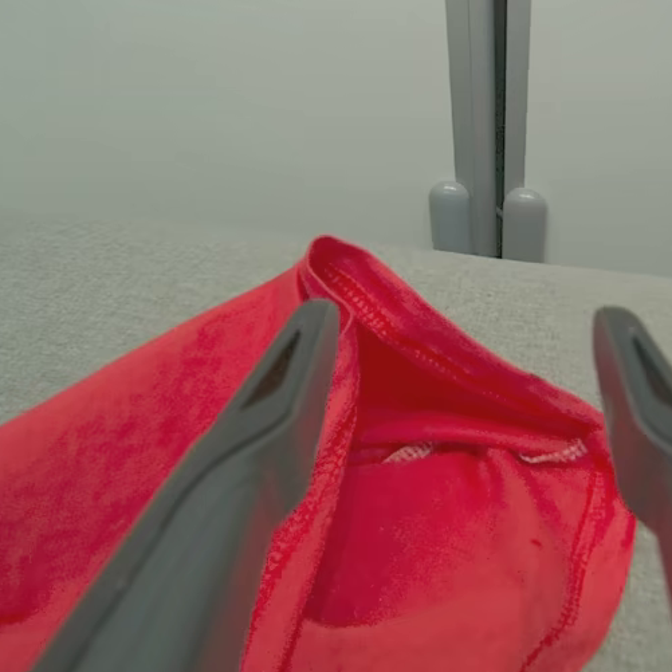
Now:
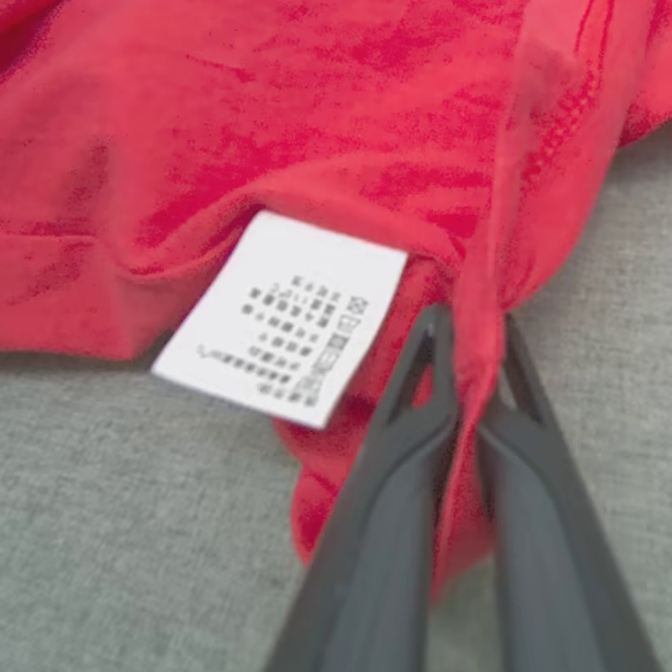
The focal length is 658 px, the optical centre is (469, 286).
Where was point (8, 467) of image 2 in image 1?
out of view
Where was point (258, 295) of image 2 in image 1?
out of view
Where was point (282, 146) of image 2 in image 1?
out of view
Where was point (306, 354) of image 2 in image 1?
out of view
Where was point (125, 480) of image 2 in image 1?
out of view
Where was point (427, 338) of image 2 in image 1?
out of view
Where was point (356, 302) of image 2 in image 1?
out of view
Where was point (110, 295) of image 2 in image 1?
out of view
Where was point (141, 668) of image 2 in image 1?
out of view
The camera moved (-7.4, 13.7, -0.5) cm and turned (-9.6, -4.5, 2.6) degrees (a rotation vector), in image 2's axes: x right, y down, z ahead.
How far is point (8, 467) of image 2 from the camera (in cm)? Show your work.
Match in image 1: out of view, so can't triangulate
Depth: about 12.6 cm
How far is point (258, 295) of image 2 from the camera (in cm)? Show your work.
Match in image 1: out of view, so can't triangulate
Depth: about 10.0 cm
